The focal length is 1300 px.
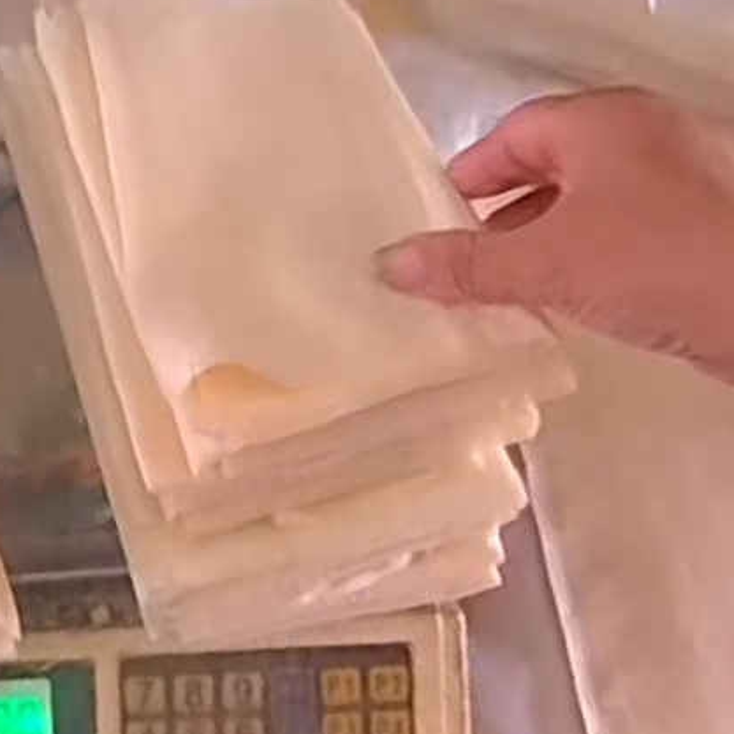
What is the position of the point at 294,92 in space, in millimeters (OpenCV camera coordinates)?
(-27, -101, 475)

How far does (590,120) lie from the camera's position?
360 mm

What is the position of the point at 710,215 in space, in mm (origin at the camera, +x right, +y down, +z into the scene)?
(86, -38, 333)

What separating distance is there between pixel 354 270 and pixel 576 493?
0.219 metres

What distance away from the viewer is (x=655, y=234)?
340 millimetres

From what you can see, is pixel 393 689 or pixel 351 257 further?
pixel 393 689

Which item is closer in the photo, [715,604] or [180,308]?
[180,308]

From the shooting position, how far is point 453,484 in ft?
1.303

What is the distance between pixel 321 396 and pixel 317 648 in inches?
5.93

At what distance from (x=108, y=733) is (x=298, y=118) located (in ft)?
0.753

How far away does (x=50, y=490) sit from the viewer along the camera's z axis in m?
0.480

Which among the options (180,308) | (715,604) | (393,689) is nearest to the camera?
(180,308)

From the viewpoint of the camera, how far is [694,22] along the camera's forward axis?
2.272ft

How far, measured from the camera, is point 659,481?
0.574 m

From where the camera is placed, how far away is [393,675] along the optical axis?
478 mm

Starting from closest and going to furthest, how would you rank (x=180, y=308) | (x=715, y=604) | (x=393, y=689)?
(x=180, y=308) < (x=393, y=689) < (x=715, y=604)

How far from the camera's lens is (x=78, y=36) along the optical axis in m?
0.480

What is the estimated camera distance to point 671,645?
0.533 meters

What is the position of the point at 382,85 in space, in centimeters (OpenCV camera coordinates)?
(0.6, -10.6, 48.9)

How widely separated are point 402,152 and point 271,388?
0.426ft

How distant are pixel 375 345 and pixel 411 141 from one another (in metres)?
0.114

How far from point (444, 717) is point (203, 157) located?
219 mm
